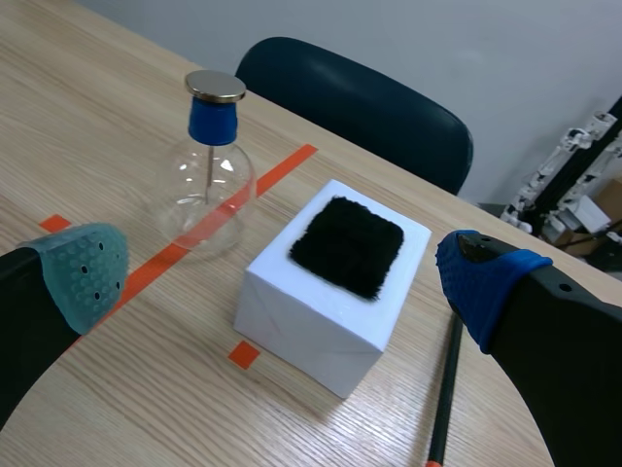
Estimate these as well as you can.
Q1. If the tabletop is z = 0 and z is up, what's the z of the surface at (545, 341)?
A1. 0.237 metres

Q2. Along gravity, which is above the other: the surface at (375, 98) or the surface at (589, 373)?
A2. the surface at (589, 373)

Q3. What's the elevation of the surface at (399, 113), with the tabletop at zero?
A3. 0.047 metres

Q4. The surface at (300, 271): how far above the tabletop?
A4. 0.080 metres

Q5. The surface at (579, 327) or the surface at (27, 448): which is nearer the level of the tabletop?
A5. the surface at (27, 448)

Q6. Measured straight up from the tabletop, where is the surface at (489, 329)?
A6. 0.223 metres

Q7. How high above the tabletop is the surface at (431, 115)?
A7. 0.062 metres

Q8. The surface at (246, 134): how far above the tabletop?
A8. 0.000 metres

